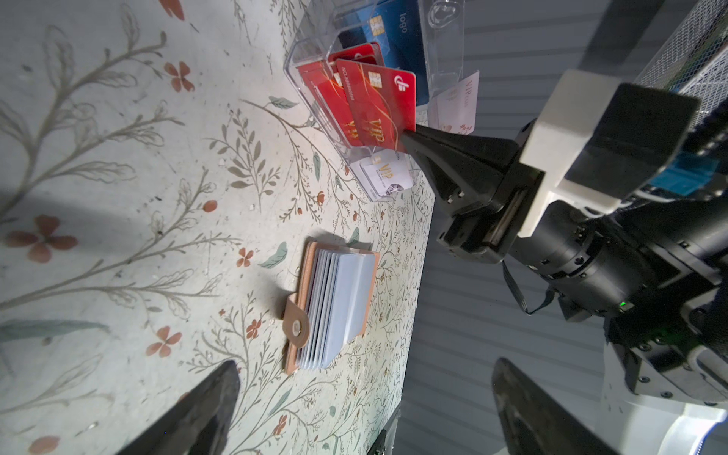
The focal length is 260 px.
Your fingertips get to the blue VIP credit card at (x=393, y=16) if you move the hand 2.1 cm to the right, 12.8 cm up and 14.3 cm forward.
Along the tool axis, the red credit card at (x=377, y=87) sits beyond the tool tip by 13.0 cm.
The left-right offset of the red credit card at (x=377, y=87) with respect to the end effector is 1.1 cm to the right.
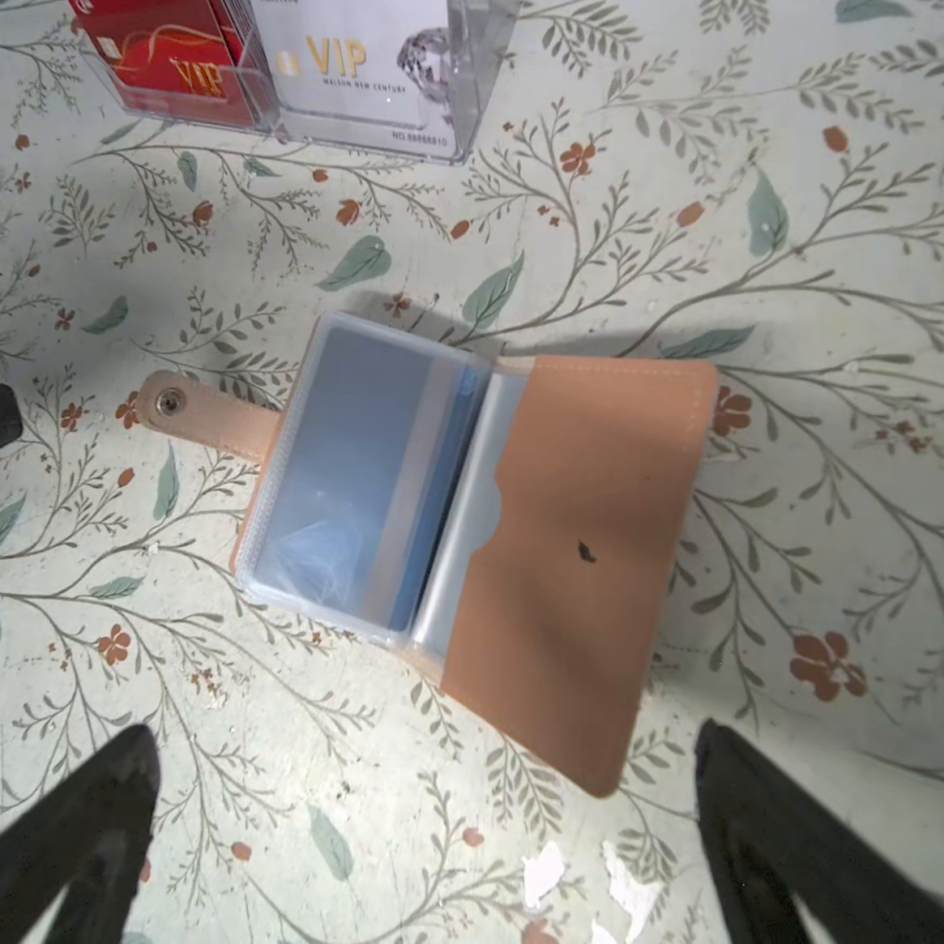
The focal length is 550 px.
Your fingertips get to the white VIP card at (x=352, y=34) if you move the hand 2.5 cm to the left, 12.4 cm up and 18.6 cm forward.
